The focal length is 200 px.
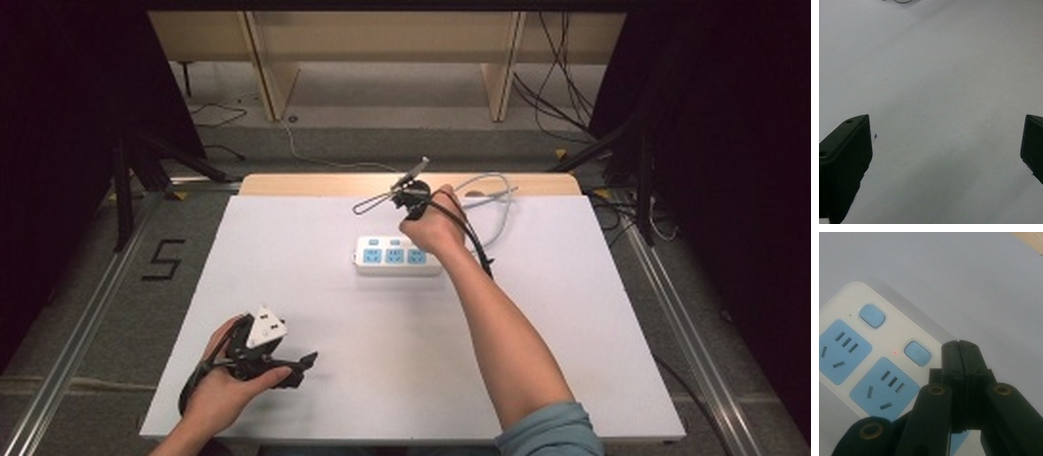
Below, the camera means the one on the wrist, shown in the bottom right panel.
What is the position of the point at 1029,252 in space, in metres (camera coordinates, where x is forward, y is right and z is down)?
(0.194, 0.097, -0.090)

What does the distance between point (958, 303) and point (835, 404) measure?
0.430 ft

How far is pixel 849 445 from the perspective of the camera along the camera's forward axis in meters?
0.053

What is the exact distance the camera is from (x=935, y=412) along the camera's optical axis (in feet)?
0.204

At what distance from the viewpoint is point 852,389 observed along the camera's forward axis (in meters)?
0.135

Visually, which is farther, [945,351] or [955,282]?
[955,282]

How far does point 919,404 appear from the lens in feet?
0.217

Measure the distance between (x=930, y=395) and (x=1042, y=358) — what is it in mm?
140

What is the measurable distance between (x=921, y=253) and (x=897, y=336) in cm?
9.5

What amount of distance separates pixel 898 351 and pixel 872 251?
0.110 meters

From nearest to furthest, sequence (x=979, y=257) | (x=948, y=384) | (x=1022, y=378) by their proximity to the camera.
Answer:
(x=948, y=384)
(x=1022, y=378)
(x=979, y=257)

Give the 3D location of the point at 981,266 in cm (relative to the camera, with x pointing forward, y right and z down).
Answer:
(19.0, 4.8, -7.4)

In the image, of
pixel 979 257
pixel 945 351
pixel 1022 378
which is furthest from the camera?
pixel 979 257

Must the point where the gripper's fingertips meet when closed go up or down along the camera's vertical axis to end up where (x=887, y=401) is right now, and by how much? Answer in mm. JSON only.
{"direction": "down", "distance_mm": 31}

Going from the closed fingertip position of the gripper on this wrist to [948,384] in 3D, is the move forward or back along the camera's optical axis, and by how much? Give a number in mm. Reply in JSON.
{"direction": "back", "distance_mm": 31}

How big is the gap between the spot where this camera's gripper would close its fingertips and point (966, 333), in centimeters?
6.7

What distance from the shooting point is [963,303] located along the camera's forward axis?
18.1 centimetres

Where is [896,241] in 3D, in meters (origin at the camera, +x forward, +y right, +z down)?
(0.194, -0.032, -0.097)

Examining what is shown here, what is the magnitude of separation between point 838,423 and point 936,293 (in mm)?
133

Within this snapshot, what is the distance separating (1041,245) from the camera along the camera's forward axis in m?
0.220

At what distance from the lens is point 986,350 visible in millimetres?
172

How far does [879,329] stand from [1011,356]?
111mm

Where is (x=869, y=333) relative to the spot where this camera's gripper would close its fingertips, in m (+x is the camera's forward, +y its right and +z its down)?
(0.031, -0.056, -0.014)

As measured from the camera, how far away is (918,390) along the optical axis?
13.5 centimetres

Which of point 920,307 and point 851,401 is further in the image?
point 920,307

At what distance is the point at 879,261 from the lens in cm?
18.9
